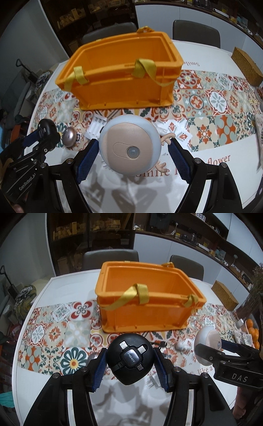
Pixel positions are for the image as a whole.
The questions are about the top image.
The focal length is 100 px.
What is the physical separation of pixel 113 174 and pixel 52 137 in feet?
0.56

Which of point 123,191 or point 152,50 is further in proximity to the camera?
point 152,50

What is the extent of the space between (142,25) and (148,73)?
34.20 inches

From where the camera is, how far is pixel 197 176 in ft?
0.16

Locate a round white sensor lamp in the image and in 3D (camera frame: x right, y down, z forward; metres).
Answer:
(130, 144), at (-0.001, 0.036, 0.093)

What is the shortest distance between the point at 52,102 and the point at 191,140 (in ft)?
1.91

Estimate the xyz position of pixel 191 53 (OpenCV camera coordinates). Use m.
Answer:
(0.302, -0.277, 0.405)

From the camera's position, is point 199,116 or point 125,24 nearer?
point 199,116

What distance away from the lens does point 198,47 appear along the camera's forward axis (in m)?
0.43

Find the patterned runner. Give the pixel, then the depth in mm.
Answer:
[215,101], 258 mm

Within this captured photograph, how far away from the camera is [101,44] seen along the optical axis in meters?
0.29

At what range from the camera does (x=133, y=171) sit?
9.1 centimetres

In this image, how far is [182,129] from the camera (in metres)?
0.24

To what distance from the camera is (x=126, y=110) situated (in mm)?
295

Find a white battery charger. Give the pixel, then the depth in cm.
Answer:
(96, 127), 27.8 cm

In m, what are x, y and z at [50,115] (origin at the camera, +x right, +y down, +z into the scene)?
(-0.360, 0.031, 0.353)

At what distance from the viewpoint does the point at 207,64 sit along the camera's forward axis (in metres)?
0.35

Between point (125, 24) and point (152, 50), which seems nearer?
point (152, 50)

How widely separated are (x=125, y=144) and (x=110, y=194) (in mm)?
208

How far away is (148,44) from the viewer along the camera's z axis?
28.4 cm
